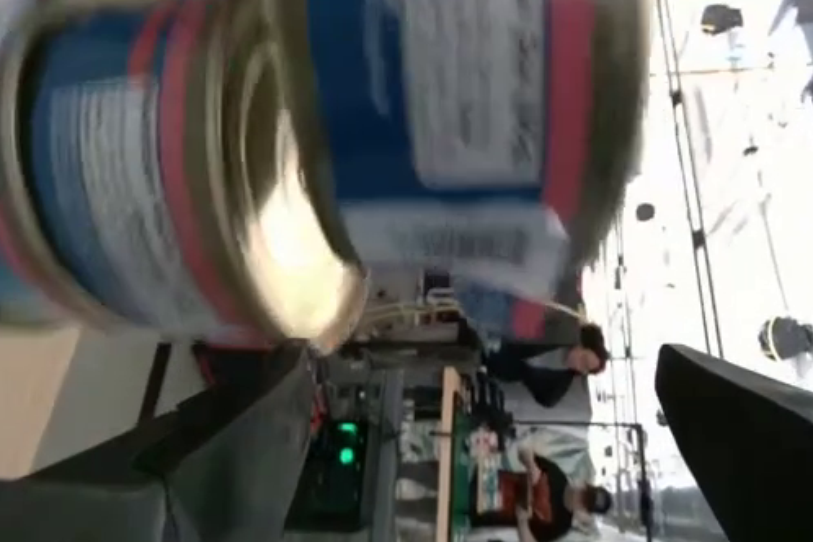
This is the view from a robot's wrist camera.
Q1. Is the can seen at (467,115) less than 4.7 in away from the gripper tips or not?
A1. Yep.

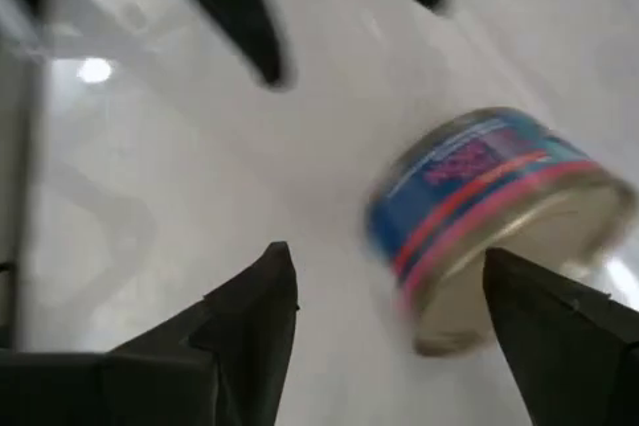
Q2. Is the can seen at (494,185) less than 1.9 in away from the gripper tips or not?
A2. Yep.

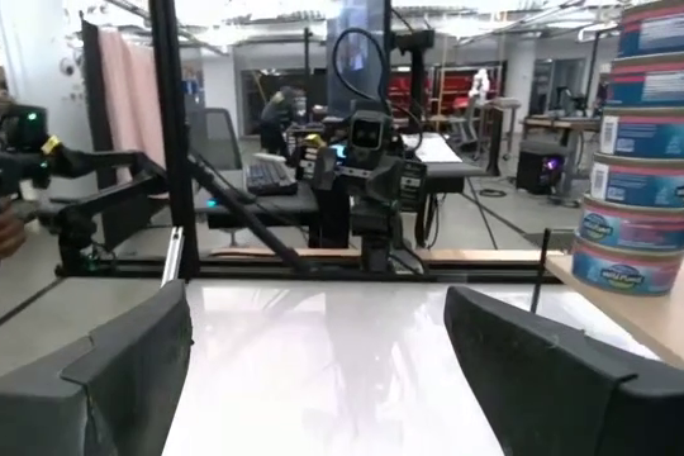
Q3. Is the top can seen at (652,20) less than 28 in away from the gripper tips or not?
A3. Yep.

